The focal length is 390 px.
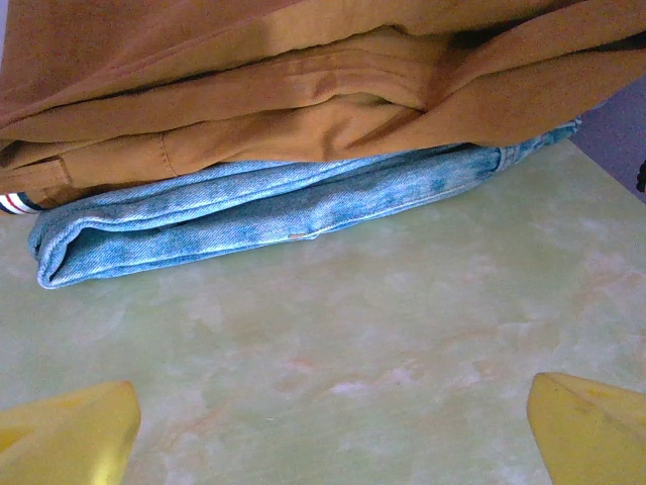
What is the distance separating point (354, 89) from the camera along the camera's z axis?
0.19 m

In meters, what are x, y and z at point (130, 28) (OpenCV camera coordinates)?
(-0.113, -0.125, 0.226)

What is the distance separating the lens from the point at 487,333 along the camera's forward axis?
183 mm

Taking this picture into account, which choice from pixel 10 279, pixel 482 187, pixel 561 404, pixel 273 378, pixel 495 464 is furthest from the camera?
pixel 482 187

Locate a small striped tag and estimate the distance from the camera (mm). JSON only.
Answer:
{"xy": [15, 202], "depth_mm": 203}

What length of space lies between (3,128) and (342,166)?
0.16 metres

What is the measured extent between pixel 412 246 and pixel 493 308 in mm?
54

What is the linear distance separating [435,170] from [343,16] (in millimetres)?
94

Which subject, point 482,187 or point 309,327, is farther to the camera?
point 482,187

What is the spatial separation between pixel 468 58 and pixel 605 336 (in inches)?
6.10

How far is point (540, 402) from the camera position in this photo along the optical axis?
88 millimetres

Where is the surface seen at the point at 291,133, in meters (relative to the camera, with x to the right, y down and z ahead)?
(-0.018, -0.055, 0.200)

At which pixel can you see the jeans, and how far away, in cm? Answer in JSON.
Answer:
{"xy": [253, 212], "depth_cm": 20.8}

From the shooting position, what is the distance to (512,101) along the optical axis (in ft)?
0.66

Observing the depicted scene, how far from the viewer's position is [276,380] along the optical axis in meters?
0.17

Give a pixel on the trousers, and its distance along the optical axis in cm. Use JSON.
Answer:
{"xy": [304, 82], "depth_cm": 19.6}

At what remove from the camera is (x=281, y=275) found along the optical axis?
209 millimetres

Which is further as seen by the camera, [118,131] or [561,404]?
[118,131]

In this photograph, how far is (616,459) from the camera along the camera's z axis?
66 millimetres

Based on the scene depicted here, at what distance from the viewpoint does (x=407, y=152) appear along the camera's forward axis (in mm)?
225
